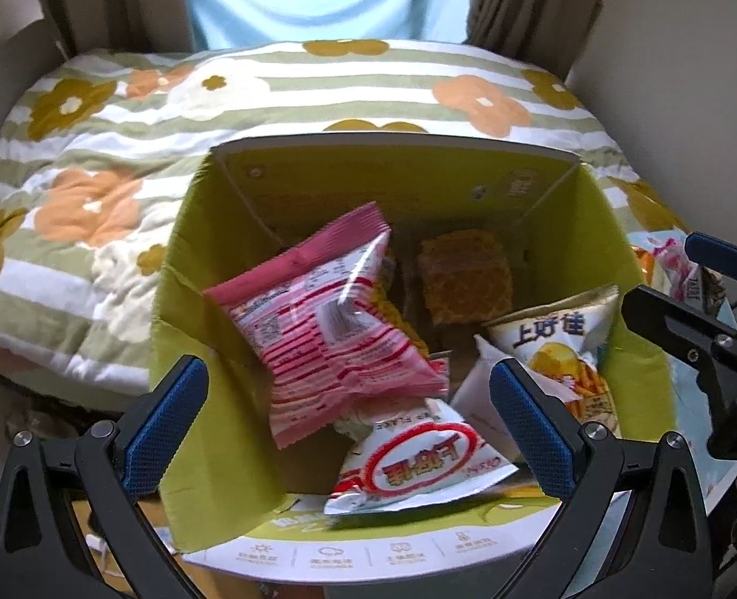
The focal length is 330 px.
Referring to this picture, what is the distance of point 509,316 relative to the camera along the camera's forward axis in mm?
262

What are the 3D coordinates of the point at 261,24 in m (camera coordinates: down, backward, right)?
(-1.055, -0.913, -0.405)

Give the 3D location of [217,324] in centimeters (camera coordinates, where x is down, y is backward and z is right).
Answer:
(1.8, -20.6, -10.0)

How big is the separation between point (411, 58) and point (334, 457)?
3.345ft

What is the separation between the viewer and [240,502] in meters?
0.158

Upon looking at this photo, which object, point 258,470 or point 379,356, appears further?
point 258,470

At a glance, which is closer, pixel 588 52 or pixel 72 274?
pixel 72 274

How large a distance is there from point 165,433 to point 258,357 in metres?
0.188

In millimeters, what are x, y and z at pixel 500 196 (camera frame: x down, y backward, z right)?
(-87, -267, 116)

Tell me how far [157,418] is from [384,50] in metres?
1.078

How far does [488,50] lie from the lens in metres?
0.991

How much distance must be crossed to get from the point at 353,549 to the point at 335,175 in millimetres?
239

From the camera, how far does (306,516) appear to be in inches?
7.37

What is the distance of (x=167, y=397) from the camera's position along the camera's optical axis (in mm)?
81

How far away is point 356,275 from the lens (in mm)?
177

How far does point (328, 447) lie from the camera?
0.236 meters

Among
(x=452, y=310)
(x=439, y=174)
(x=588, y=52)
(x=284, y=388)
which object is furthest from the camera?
(x=588, y=52)

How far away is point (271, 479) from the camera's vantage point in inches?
8.16

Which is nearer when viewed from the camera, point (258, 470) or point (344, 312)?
point (344, 312)

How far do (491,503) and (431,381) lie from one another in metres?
0.100

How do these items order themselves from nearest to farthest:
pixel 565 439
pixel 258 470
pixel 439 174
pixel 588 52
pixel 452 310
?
pixel 565 439 < pixel 258 470 < pixel 439 174 < pixel 452 310 < pixel 588 52

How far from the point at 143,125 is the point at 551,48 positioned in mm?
1499

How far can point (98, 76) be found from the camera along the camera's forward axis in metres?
0.597
